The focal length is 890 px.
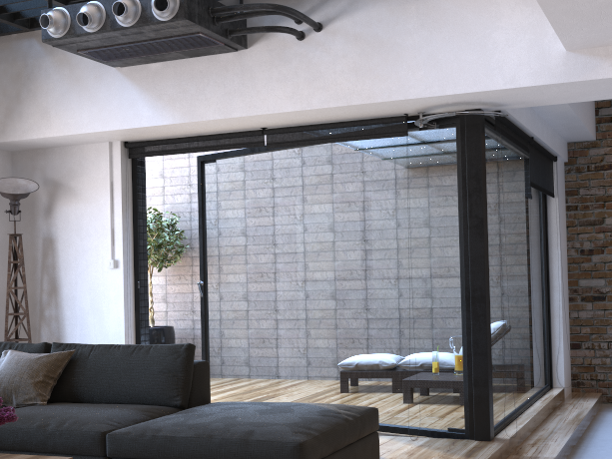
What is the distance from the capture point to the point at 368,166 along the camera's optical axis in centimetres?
604

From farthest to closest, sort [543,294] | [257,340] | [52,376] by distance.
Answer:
[543,294], [257,340], [52,376]

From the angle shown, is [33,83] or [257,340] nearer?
[33,83]

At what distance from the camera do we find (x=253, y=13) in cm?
511

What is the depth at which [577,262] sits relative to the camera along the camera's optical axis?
816cm

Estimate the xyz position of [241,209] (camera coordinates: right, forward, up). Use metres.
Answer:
(-0.50, 6.84, 0.16)

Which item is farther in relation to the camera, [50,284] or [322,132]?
[50,284]

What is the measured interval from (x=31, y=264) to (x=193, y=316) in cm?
329

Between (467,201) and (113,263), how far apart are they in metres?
2.57

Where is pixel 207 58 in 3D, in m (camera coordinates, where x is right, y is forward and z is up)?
(-0.63, 5.68, 1.09)

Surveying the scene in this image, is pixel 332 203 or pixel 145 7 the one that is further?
pixel 332 203

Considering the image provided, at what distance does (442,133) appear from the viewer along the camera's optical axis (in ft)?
18.6

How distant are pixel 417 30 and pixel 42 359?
2.85 m

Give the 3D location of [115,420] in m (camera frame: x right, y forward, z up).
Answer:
(-0.93, 4.33, -0.94)

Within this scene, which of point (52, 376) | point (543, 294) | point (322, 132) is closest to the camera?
point (52, 376)

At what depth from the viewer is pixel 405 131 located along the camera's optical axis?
5.61m

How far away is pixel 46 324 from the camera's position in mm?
6619

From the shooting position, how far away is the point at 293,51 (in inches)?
214

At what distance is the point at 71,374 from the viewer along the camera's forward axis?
506 cm

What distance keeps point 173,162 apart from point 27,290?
3.56 metres

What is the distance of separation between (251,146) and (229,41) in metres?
0.89

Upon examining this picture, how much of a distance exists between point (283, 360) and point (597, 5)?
3.54 metres

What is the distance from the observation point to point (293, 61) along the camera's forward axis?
5.44m
